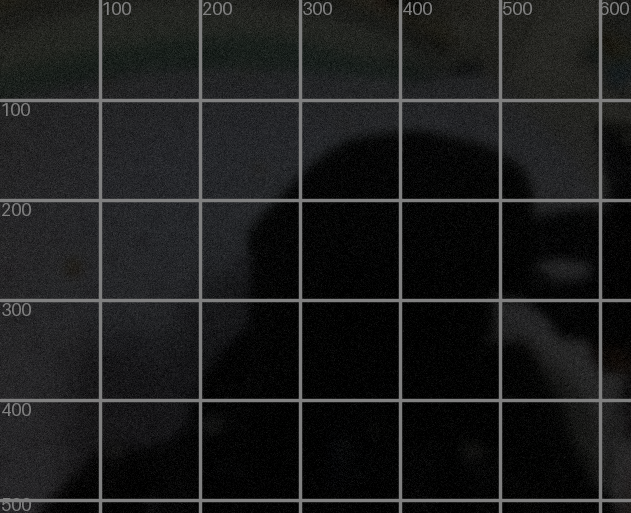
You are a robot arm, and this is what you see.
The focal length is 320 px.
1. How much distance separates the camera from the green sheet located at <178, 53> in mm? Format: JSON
{"result_mm": 427}
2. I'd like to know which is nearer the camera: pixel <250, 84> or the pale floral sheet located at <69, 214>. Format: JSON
{"result": "pale floral sheet located at <69, 214>"}
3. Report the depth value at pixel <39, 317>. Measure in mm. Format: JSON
{"result_mm": 185}
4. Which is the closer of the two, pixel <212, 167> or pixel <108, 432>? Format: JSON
{"result": "pixel <108, 432>"}
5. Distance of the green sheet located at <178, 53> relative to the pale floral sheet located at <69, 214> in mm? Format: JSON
{"result_mm": 351}
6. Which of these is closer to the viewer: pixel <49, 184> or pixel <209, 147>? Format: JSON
{"result": "pixel <49, 184>"}
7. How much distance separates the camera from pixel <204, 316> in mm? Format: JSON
{"result_mm": 247}
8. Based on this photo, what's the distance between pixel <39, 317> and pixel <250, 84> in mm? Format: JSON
{"result_mm": 435}
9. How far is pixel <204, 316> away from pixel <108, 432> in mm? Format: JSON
{"result_mm": 122}
